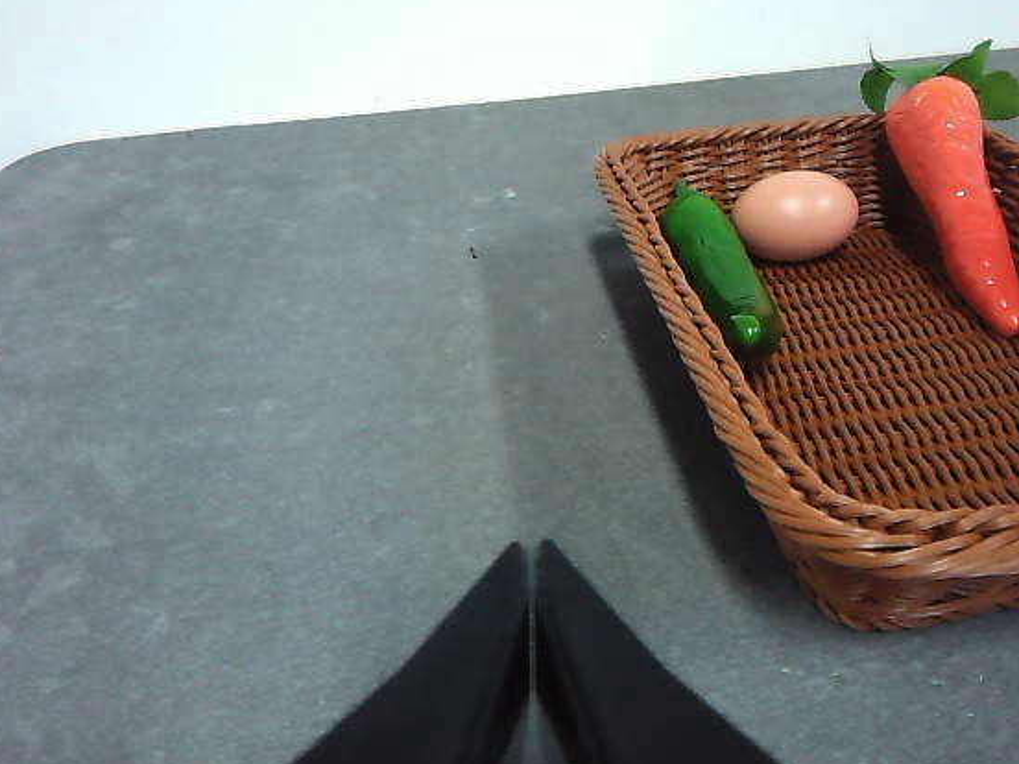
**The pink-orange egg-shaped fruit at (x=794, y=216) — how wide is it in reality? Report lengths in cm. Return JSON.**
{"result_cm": 6.0}

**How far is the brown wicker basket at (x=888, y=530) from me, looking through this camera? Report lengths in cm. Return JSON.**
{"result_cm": 19.9}

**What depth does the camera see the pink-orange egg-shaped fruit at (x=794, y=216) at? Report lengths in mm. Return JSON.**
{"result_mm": 395}

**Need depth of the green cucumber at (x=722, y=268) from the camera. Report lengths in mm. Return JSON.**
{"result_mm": 359}

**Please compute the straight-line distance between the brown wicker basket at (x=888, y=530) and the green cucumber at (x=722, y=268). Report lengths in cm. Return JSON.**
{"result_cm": 17.9}

